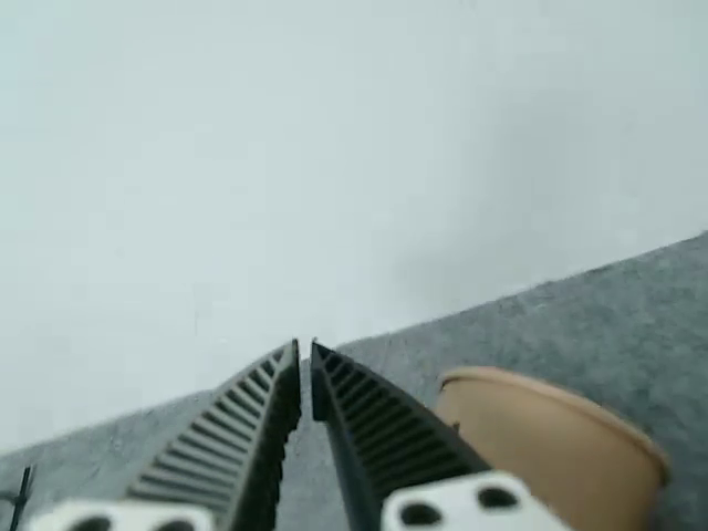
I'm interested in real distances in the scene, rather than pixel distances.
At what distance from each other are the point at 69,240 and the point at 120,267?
0.097ft

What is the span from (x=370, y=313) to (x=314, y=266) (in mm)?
46

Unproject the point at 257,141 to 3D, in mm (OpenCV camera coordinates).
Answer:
(-42, -59, 249)

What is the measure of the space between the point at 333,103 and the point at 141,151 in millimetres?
100

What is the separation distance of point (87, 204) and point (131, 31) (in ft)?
0.32

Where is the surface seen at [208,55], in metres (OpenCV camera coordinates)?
(-0.059, -0.090, 0.222)

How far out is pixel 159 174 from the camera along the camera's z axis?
0.854 feet

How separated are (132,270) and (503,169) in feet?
0.69

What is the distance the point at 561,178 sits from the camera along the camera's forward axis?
264 millimetres

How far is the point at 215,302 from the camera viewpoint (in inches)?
11.43

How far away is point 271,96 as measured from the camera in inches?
9.20

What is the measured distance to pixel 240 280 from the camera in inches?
11.26

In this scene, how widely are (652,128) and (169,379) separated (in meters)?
0.30

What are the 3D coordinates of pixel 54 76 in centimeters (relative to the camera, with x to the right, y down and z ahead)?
(-13.0, -8.3, 22.9)

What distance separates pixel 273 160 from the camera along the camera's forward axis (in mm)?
257

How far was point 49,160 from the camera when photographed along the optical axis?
0.25 meters

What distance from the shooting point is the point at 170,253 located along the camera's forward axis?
0.28m

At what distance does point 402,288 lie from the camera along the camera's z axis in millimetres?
296
